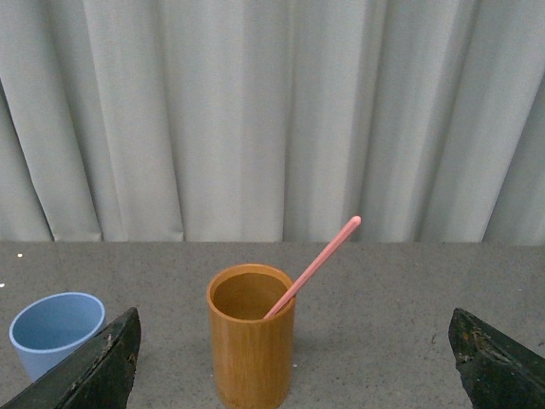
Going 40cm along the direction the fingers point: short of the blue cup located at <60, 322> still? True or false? False
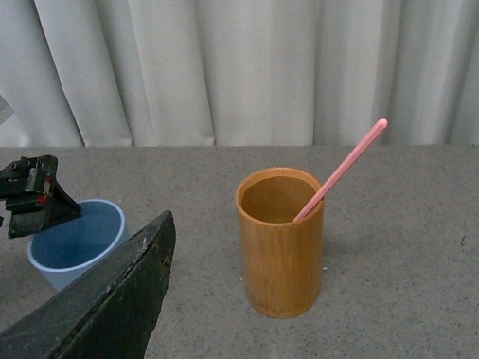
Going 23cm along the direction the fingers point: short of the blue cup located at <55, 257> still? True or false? False
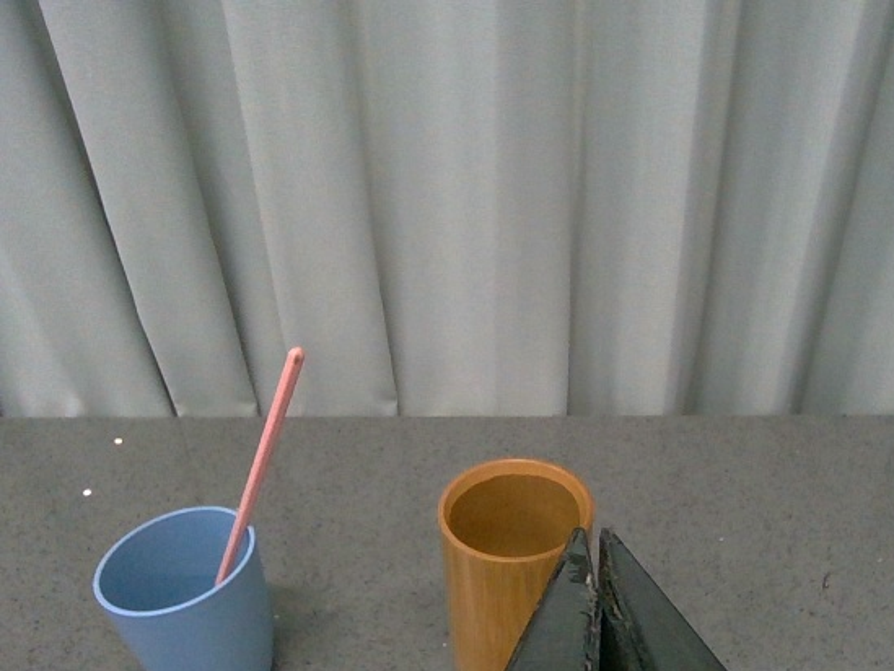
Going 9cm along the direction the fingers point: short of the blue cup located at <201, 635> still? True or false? True
